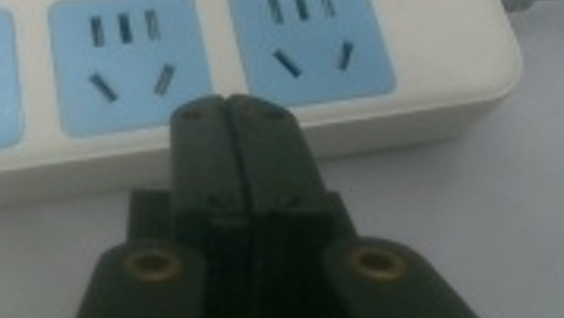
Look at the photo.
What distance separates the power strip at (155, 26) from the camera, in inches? 6.0 inches
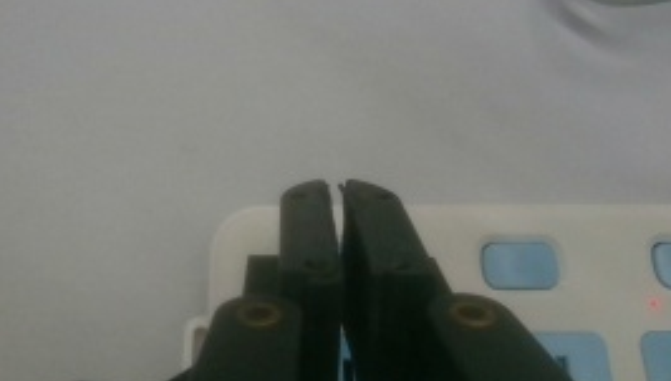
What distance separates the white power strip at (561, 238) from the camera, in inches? 5.5 inches
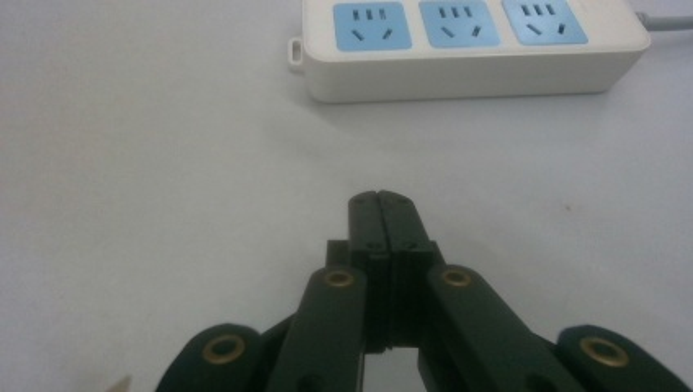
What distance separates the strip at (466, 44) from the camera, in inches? 6.3 inches
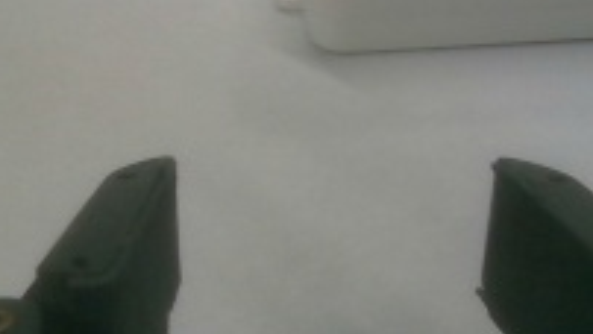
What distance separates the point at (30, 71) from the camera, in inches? 7.9 inches
